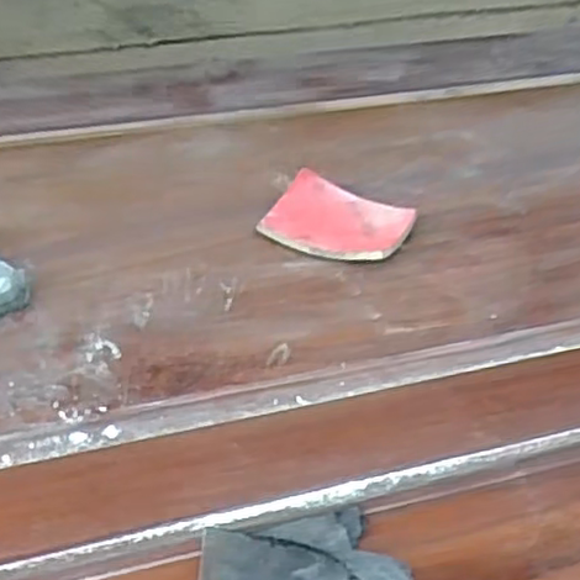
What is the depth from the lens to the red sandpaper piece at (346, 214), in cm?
60.8
